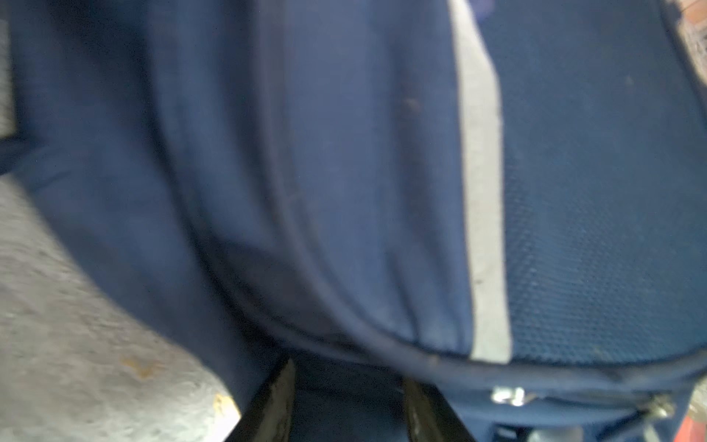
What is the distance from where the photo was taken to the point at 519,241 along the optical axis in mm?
62

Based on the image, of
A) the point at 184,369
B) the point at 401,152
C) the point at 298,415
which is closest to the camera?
the point at 401,152

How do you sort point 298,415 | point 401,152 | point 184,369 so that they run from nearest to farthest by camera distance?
point 401,152, point 298,415, point 184,369

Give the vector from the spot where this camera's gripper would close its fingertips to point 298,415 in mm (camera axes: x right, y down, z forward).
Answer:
(-17, 13, -4)

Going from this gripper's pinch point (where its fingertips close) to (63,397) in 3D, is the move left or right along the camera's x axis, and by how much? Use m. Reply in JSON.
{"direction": "left", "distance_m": 0.114}

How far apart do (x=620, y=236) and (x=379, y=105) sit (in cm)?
8.1

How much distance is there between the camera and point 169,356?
11.4 centimetres

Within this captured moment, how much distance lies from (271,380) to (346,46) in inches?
3.46

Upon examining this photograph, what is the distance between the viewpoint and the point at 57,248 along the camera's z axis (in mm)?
103

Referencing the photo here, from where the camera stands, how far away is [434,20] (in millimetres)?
58

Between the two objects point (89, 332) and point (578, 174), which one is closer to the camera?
point (578, 174)

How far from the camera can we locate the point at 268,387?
0.246ft

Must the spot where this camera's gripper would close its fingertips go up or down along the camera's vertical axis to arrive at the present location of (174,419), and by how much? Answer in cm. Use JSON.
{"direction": "down", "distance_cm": 3.1}

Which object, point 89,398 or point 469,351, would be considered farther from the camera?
point 89,398

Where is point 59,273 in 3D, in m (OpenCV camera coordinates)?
(-0.119, 0.018, 0.102)

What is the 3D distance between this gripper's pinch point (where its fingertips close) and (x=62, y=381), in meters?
0.115

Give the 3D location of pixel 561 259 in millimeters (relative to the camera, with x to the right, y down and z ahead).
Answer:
(57, 8, 65)

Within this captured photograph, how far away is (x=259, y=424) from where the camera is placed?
63 mm

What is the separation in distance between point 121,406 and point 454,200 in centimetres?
15.3

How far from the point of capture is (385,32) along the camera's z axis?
5.6 centimetres

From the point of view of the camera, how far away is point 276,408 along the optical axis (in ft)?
0.234

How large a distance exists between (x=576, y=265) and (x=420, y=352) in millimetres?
47

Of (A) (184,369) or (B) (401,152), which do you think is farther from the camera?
(A) (184,369)

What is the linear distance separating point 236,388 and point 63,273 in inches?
3.39

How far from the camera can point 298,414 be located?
0.297 ft

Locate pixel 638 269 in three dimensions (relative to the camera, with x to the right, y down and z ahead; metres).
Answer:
(0.084, 0.011, 0.071)
